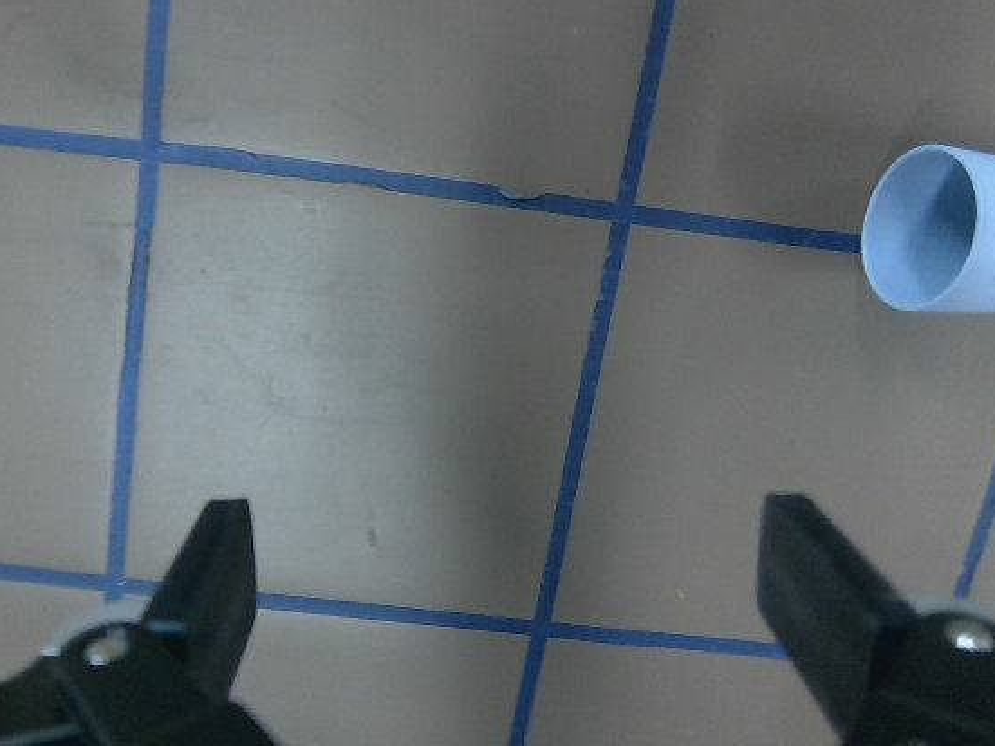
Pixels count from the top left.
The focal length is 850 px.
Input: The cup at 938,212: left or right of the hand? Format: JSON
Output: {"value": "right"}
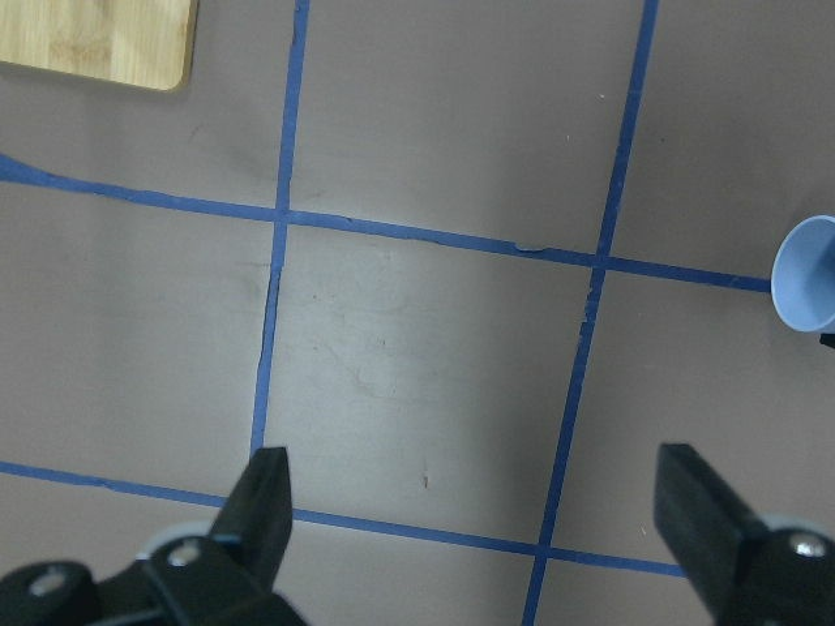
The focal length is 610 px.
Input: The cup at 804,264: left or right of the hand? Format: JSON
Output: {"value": "right"}
